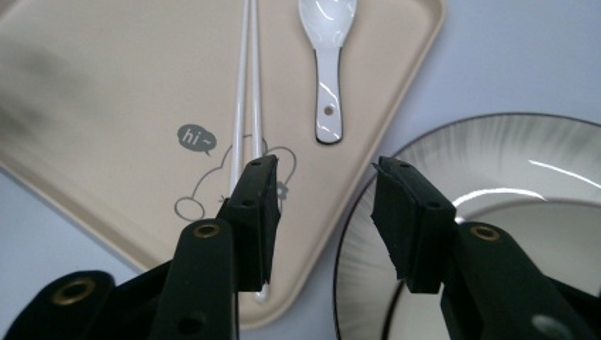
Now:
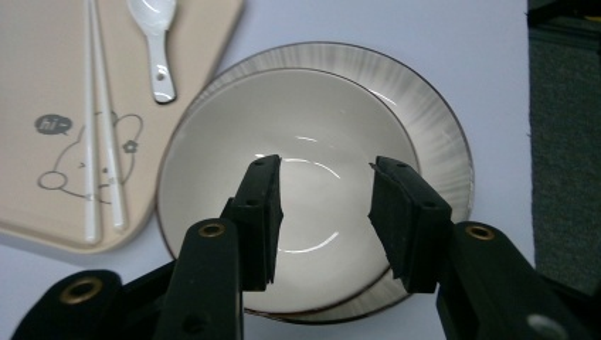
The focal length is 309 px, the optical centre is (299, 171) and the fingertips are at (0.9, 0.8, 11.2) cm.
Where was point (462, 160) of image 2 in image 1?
out of view
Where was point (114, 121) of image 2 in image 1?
[263, 151]
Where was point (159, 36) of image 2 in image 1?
[331, 53]
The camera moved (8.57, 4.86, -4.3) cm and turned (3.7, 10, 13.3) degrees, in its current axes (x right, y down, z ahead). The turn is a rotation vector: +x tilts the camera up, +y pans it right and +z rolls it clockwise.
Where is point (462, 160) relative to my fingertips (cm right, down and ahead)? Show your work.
Same point in image 1: out of view, so can't triangulate
Depth: about 17.8 cm
Right of the camera = (x - centre x) * depth / focal length = (462 - 299) * 17.8 / 309 = 9.4 cm
Down from the camera = (y - centre y) * depth / focal length = (160 - 171) * 17.8 / 309 = -0.6 cm
From the fingertips = (right, down, depth) - fingertips = (9.4, -0.6, 17.8) - (0.9, 0.8, 11.2) = (8.5, -1.4, 6.6) cm
If I closed now, would that point be between the fingertips? no
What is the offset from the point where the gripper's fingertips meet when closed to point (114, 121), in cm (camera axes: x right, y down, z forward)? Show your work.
Same point in image 1: (263, 151)
Lens distortion: small
Without the rotation = (263, 151) rotated by (-3.7, -10, -13.3) degrees = (206, 186)
Disparity in x = 206 - 114 = 92 px
Pixels from centre = 206 - 299 = -93 px
Depth = (focal length * move right - pixels from centre * move ahead) / disparity = (309 * 8.57 - (-93) * (-4.3)) / 92 = (2648.13 - 399.9) / 92 = 2248.23 / 92 = 24.4 cm
Right of the camera = (x - centre x) * depth / focal length = (114 - 299) * 24.4 / 309 = -14.6 cm
Down from the camera = (y - centre y) * depth / focal length = (121 - 171) * 24.4 / 309 = -3.9 cm
From the fingertips = (right, down, depth) - fingertips = (-14.6, -3.9, 24.4) - (0.9, 0.8, 11.2) = (-15.5, -4.7, 13.2) cm
If I closed now, would that point be between the fingertips? no
